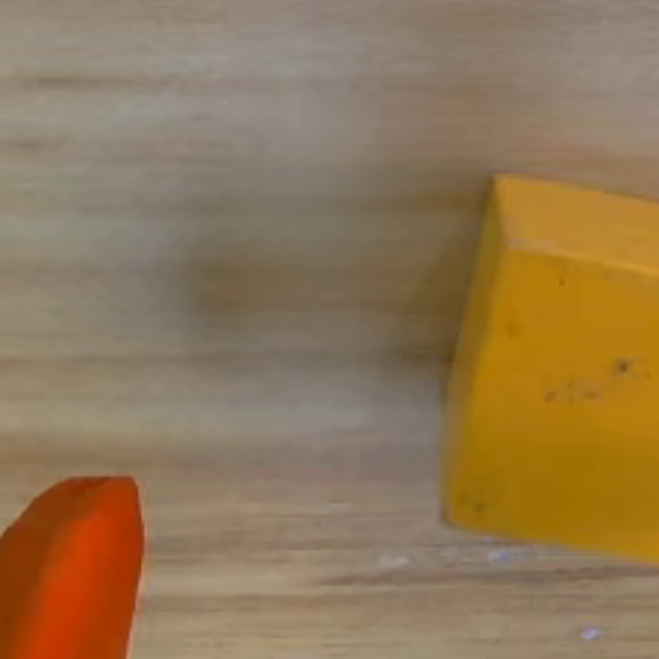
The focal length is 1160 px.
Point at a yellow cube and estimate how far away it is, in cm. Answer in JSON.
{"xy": [622, 372], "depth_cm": 14.5}
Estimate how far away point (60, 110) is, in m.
0.17
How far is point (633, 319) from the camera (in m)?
0.14
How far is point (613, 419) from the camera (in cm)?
14.8
